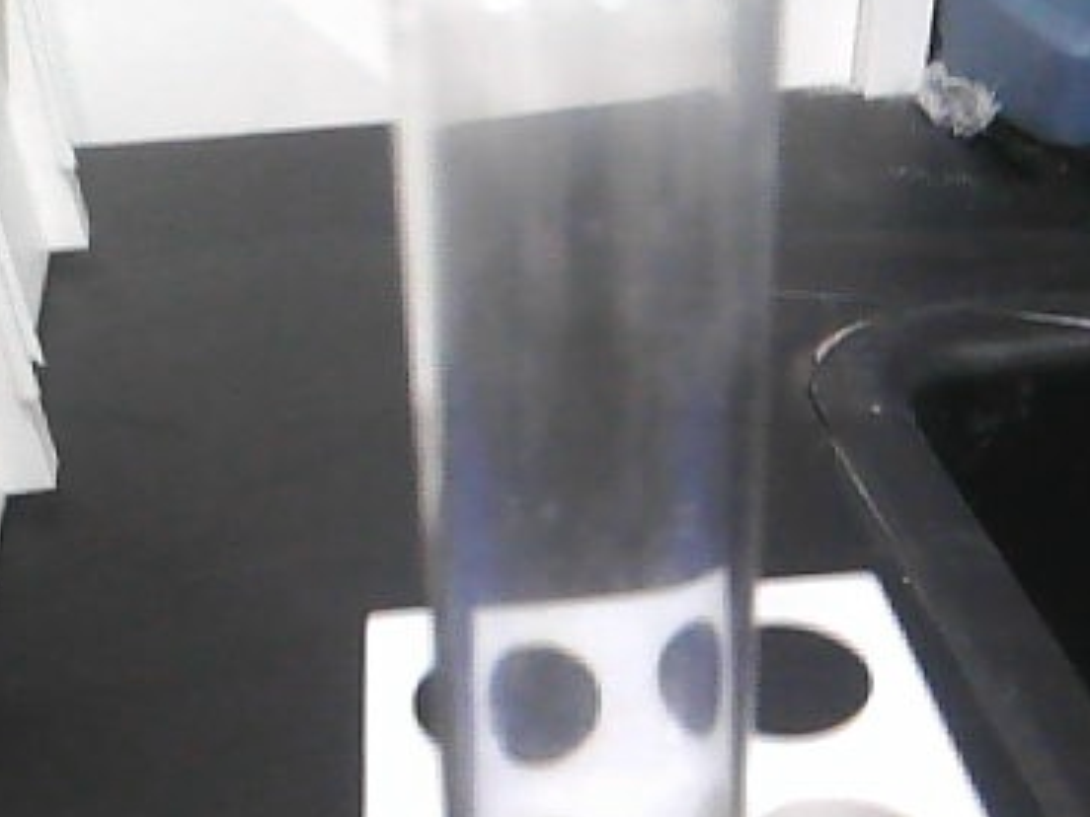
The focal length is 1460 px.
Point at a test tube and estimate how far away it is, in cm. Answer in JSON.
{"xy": [584, 96], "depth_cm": 7.5}
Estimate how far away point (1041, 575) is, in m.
0.475
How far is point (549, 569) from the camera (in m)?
0.082
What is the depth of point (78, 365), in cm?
42.4
